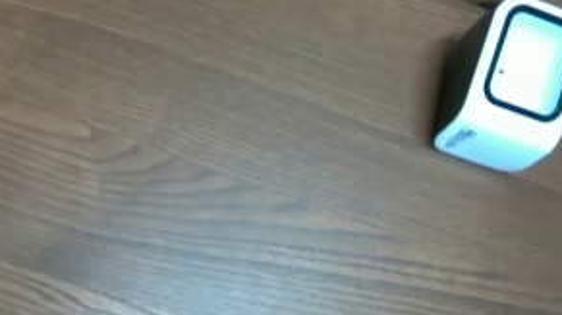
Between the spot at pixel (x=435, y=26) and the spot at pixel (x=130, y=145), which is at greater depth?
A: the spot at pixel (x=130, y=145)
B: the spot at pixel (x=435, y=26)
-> B: the spot at pixel (x=435, y=26)
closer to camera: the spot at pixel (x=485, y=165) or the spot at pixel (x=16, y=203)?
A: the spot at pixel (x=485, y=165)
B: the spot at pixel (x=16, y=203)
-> B: the spot at pixel (x=16, y=203)
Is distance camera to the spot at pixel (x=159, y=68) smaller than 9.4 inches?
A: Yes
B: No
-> B: No
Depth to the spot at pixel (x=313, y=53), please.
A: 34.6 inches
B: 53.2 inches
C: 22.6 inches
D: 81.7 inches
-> C: 22.6 inches
